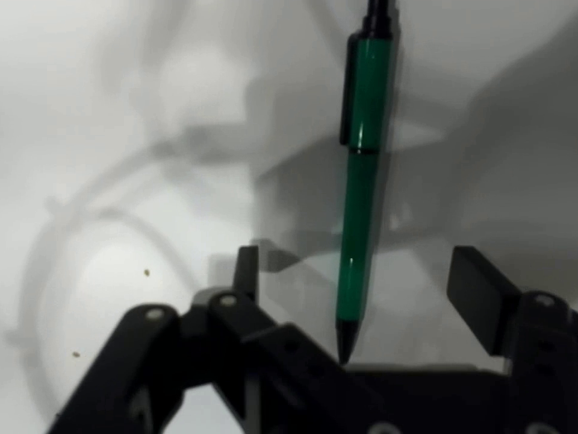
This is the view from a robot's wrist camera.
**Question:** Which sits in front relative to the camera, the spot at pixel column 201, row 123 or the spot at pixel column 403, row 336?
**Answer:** the spot at pixel column 201, row 123

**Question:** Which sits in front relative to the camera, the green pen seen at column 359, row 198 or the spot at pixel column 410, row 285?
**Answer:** the green pen seen at column 359, row 198

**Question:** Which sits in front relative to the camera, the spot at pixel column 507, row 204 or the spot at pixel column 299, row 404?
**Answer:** the spot at pixel column 299, row 404

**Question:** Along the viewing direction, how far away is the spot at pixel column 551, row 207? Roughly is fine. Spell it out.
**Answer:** seventeen centimetres

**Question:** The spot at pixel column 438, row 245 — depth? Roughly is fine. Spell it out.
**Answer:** seventeen centimetres

